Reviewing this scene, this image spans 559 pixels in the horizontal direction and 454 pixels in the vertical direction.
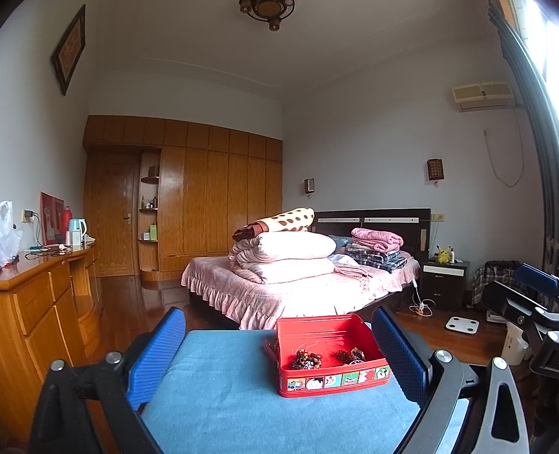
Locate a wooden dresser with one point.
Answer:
(32, 305)

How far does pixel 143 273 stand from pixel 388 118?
418.2 cm

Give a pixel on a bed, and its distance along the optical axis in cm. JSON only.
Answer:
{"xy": [305, 286], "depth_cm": 134.7}

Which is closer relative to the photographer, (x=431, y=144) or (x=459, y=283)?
(x=459, y=283)

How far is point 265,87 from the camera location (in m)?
3.692

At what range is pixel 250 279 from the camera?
1425 mm

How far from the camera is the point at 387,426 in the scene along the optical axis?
23.2cm

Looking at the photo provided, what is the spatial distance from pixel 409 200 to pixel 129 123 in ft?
13.257

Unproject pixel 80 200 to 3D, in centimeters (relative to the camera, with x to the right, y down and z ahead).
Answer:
(-312.8, -48.7, 266.4)

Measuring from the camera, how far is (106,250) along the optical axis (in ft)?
9.967

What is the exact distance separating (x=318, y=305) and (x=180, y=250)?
8.796 feet

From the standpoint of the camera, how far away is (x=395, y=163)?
2.612 m

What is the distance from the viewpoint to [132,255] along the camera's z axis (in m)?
3.280

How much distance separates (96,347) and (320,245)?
177.9cm

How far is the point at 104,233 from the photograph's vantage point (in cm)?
302.1

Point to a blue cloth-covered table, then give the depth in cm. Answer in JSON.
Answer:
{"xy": [240, 419], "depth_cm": 27.8}

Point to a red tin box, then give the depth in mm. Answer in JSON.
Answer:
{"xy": [331, 379], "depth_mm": 343}

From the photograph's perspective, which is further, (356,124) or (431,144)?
(356,124)

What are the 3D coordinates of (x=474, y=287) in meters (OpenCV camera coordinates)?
(1.880, 0.543, 1.591)

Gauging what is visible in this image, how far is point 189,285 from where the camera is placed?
226.2 cm

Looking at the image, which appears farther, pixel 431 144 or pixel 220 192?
pixel 220 192
